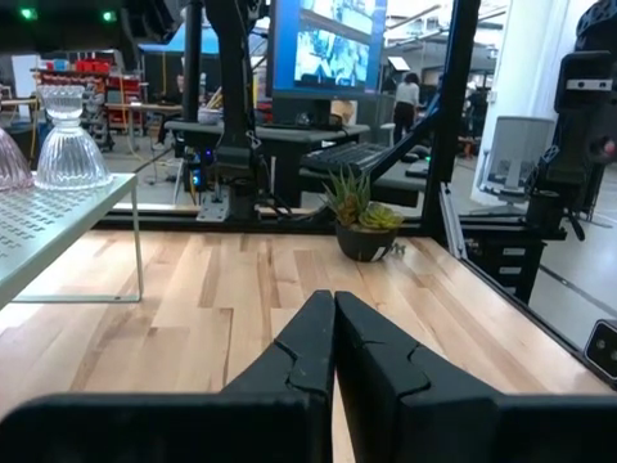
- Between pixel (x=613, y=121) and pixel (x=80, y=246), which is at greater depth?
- Pixel (x=80, y=246)
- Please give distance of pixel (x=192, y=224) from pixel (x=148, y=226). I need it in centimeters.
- Around 7 centimetres
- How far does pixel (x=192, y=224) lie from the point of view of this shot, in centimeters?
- Around 65 centimetres
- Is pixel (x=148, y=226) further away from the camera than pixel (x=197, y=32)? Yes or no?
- No
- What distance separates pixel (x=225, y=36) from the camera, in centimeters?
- Around 61 centimetres
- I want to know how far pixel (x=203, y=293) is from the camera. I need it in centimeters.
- Around 47 centimetres
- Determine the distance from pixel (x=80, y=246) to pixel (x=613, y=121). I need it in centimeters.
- Around 60 centimetres
